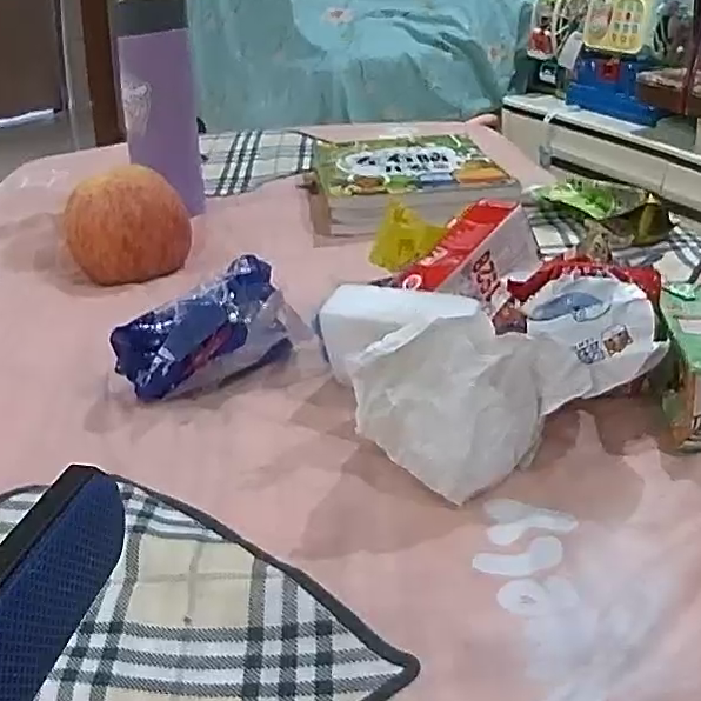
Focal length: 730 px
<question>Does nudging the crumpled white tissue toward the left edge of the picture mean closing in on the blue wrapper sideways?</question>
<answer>yes</answer>
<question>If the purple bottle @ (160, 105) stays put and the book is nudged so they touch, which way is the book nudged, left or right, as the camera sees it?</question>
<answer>left</answer>
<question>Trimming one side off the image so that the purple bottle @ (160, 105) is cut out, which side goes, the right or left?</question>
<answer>left</answer>
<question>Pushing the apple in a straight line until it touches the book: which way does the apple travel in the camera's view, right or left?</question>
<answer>right</answer>
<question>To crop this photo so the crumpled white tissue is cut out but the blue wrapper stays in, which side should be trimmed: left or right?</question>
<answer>right</answer>
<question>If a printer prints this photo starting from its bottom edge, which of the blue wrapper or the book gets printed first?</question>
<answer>the blue wrapper</answer>
